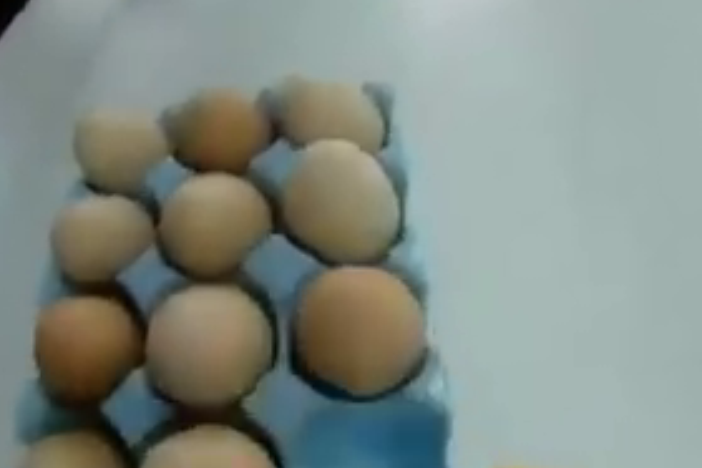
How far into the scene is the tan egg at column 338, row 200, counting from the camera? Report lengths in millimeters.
173 mm.
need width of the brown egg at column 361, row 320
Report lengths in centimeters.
3.7 cm.
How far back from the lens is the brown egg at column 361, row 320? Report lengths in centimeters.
14.6 cm.
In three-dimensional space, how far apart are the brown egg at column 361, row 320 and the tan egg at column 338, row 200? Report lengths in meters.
0.046 m.
